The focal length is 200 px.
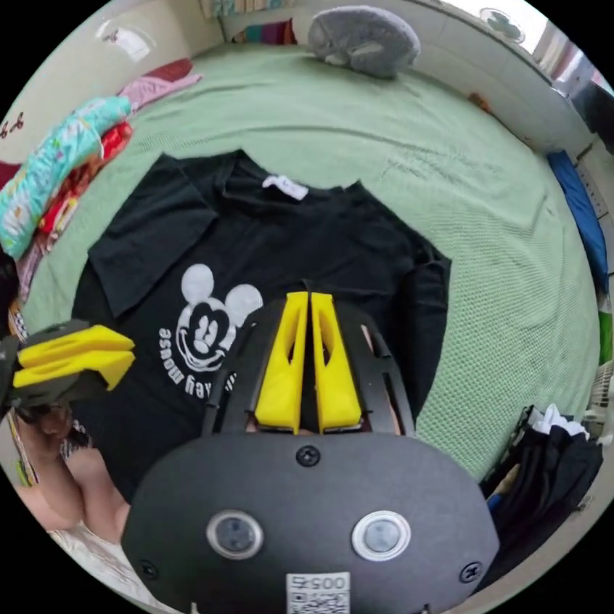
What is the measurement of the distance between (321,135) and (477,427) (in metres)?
0.465

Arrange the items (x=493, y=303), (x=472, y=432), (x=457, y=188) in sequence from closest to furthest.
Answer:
1. (x=472, y=432)
2. (x=493, y=303)
3. (x=457, y=188)

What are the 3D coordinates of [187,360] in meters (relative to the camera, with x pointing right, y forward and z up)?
(-0.128, 0.192, -0.057)

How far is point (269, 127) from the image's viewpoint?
0.839 feet

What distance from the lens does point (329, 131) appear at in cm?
25.7

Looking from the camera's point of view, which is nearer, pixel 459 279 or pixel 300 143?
pixel 459 279

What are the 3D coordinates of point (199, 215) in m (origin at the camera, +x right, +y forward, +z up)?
(-0.134, 0.215, 0.111)

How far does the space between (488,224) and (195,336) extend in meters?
0.430

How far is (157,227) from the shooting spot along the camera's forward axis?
0.701 feet

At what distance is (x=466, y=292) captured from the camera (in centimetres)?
19.9

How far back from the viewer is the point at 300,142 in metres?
0.248

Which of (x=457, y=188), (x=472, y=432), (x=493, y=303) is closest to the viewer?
(x=472, y=432)

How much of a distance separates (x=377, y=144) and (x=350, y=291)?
26.4 cm

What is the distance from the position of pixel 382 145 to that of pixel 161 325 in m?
0.411

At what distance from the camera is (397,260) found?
0.207 m

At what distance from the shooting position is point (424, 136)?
0.898ft

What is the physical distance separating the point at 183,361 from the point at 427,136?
1.810ft

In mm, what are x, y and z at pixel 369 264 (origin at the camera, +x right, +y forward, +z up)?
(66, 206, 45)

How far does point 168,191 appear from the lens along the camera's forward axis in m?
0.220

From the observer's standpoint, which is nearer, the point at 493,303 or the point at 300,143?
the point at 493,303

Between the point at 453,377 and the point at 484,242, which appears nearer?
the point at 453,377

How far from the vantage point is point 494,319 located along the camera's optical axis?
0.622 feet

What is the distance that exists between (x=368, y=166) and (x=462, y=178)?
189mm
